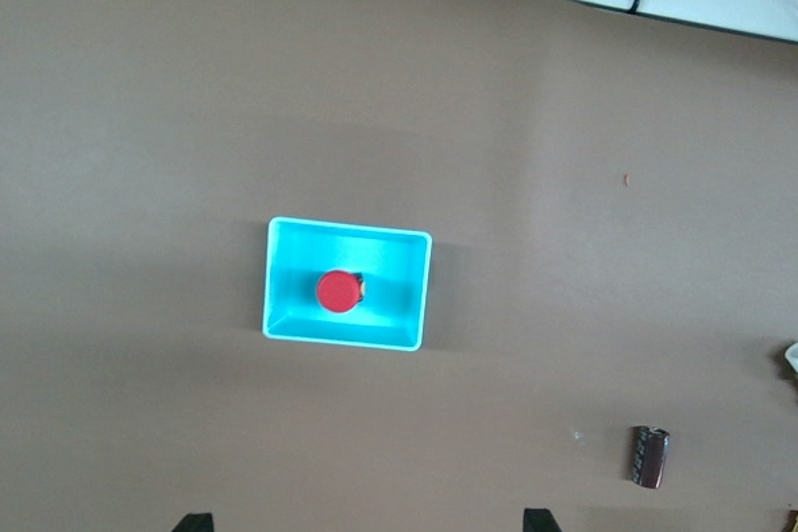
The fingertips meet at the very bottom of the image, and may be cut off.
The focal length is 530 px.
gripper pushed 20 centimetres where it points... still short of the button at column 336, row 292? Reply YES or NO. YES
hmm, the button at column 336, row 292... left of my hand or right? Compared with the jaws, the button at column 336, row 292 is off to the left.
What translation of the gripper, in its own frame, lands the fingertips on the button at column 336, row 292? In the gripper's frame, the offset from the fingertips to the button at column 336, row 292 is 5.1 centimetres left, 6.5 centimetres up and 30.5 centimetres forward.
